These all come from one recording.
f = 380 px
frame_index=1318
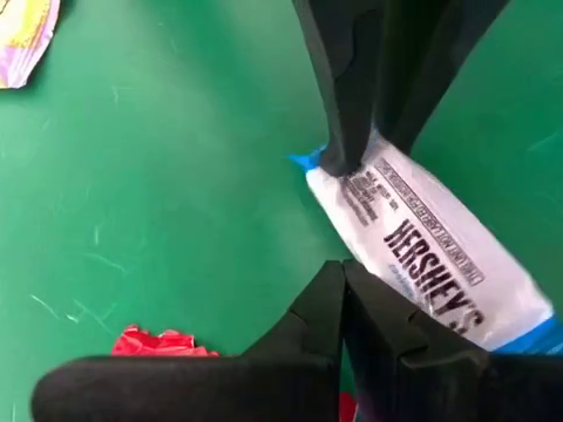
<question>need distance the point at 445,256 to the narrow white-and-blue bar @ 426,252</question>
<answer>0.2 inches</answer>
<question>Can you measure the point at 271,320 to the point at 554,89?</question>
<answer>4.7 inches</answer>
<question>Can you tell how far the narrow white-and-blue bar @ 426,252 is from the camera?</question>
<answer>3.7 inches</answer>
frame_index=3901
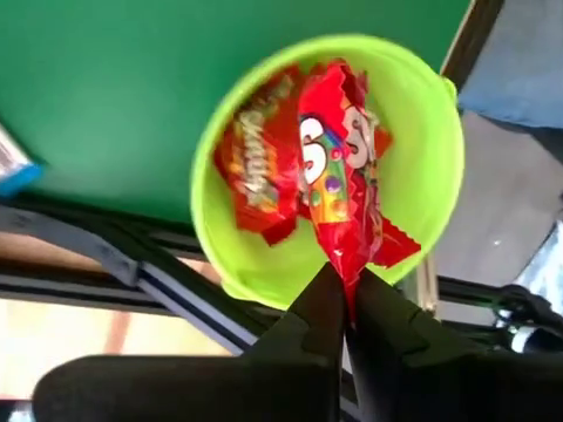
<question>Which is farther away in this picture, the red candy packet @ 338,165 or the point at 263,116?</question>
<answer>the point at 263,116</answer>
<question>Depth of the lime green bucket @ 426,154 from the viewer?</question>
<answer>8.4 inches</answer>
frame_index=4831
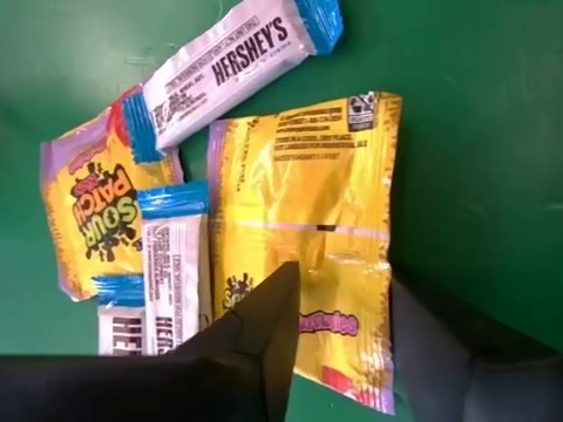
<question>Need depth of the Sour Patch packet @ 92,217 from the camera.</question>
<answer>6.2 inches</answer>
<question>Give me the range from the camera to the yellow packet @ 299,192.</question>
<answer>4.1 inches</answer>
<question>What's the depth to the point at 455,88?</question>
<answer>3.6 inches</answer>
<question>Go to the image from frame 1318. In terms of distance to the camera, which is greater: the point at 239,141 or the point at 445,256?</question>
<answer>the point at 239,141</answer>
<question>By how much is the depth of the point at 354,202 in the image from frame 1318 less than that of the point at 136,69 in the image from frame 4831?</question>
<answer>2.0 inches</answer>
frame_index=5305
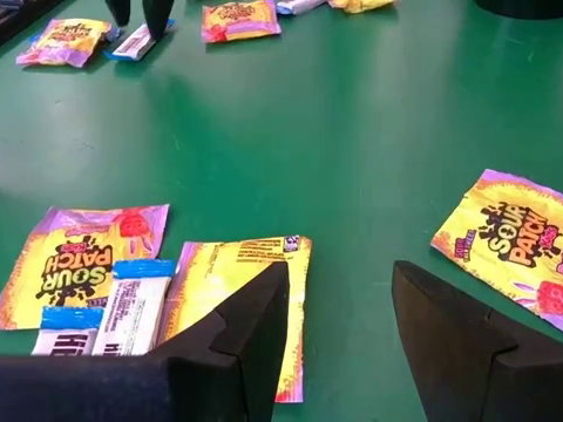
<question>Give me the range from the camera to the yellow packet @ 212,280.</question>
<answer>7.6 inches</answer>
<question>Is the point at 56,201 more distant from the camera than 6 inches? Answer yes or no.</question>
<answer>yes</answer>
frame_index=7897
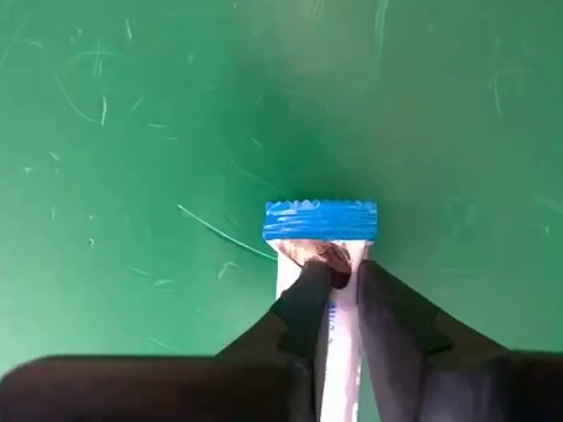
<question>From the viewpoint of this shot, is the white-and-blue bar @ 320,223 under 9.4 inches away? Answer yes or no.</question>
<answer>yes</answer>
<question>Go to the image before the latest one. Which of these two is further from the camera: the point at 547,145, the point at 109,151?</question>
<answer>the point at 109,151</answer>
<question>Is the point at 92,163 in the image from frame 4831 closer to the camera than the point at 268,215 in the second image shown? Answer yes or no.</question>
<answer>yes</answer>
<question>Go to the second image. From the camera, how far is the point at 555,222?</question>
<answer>57.1 inches</answer>
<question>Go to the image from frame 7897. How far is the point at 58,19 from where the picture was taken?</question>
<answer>4.5 inches</answer>
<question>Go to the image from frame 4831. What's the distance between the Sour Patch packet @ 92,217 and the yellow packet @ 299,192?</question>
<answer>3.8 inches</answer>
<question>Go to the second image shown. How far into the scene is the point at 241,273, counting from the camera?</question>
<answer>7.8 inches</answer>
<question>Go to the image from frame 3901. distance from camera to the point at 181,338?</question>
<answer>13.3 inches</answer>
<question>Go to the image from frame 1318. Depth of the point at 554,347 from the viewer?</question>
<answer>3.4 inches</answer>
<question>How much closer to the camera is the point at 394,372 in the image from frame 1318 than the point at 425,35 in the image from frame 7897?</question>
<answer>2.0 inches</answer>
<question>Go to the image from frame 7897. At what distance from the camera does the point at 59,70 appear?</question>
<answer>4.6 inches</answer>
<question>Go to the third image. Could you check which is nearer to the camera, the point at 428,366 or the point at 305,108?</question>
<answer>the point at 428,366</answer>
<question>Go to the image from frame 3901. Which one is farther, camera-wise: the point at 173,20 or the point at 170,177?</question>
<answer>the point at 170,177</answer>
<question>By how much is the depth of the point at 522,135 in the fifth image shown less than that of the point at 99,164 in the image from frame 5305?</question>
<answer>6.5 inches</answer>
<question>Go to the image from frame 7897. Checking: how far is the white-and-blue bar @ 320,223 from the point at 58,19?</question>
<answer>3.7 inches</answer>
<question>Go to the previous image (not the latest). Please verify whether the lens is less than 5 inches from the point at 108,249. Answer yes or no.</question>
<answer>no</answer>
